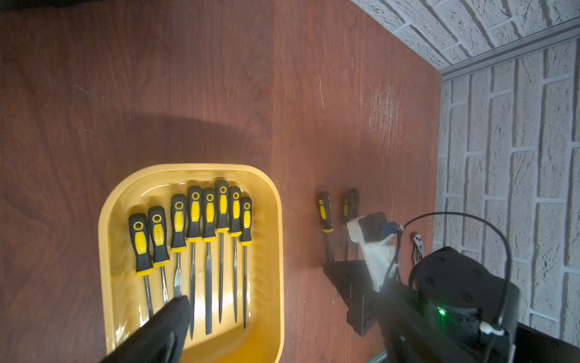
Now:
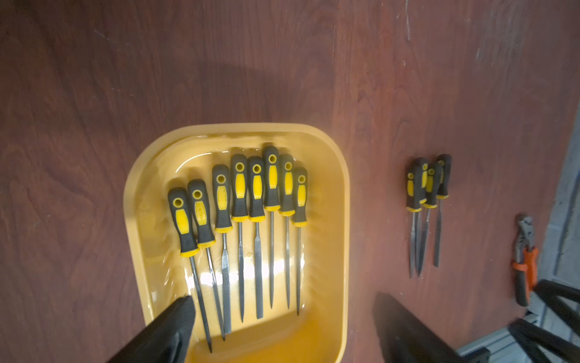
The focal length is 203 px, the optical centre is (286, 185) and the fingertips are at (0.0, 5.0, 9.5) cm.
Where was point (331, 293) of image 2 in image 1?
[273, 303]
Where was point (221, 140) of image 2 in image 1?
[180, 174]
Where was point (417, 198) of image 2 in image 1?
[330, 221]
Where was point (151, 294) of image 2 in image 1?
[113, 310]
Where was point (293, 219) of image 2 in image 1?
[240, 239]
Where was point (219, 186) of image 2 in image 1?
[177, 211]
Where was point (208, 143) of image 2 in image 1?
[169, 177]
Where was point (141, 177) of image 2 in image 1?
[115, 203]
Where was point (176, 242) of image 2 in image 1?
[132, 262]
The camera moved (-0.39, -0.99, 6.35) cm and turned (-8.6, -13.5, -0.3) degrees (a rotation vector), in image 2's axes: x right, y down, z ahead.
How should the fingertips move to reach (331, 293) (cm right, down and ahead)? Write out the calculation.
Same point in image 1: (273, 303)
Lens distortion: small, but non-square pixels can throw off triangulation
Estimated depth ≈ 21.4 cm
Right of the camera ≈ 4.8 cm
Down from the camera ≈ 10.6 cm
Offset = (right, down, depth) − fingertips = (4.8, 10.6, 21.4) − (0.0, 5.0, 9.5) = (4.8, 5.6, 11.9) cm
Between the fingers? no
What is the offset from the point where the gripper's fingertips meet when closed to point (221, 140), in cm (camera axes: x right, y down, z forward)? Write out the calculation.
Same point in image 1: (180, 174)
Lens distortion: small
With the camera's turn undone = (180, 174) rotated by (8.6, 13.5, 0.3) degrees = (234, 145)
Disparity in x = 234 − 221 = 13 px
Pixels from centre = 234 − 286 = -52 px
Depth = (focal length × move right − pixels from centre × move ahead) / disparity = (203 × (-0.39) − (-52) × 6.35) / 13 = (-79.17 − (-330.2)) / 13 = 251.03 / 13 = 19.3 cm
Right of the camera ≈ -6.1 cm
Down from the camera ≈ -4.1 cm
Offset = (right, down, depth) − fingertips = (-6.1, -4.1, 19.3) − (0.0, 5.0, 9.5) = (-6.1, -9.1, 9.8) cm
Between the fingers? no
